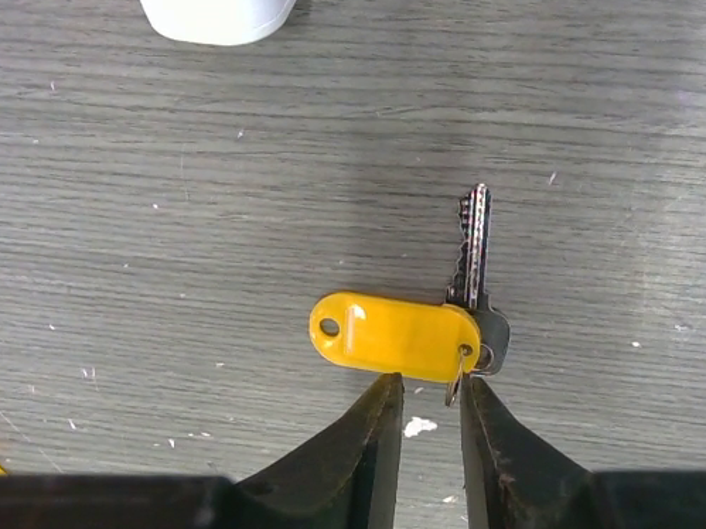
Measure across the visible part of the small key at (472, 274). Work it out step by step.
Real size ≈ 4.9 cm
Edge pixels: (462, 199), (487, 374)
Apparent size = √((487 − 462)² + (374 − 199)²) = 177 px
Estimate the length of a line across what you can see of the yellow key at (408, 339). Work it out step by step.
Real size ≈ 4.8 cm
Edge pixels: (310, 327), (480, 348)
Apparent size = √((480 − 310)² + (348 − 327)²) = 171 px
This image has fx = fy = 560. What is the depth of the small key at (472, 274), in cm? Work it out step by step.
Distance from the camera = focal length × real size ÷ apparent size = 560 × 4.9 ÷ 177 = 15.5 cm
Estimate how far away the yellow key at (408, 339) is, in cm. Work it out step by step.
Distance from the camera = focal length × real size ÷ apparent size = 560 × 4.8 ÷ 171 = 15.7 cm
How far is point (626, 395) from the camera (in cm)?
15.8
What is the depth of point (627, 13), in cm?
12.3
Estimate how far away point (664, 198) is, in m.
0.137
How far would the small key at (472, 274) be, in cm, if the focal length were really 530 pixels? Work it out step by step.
Distance from the camera = focal length × real size ÷ apparent size = 530 × 4.9 ÷ 177 = 14.7 cm
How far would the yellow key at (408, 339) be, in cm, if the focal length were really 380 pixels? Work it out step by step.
Distance from the camera = focal length × real size ÷ apparent size = 380 × 4.8 ÷ 171 = 10.7 cm
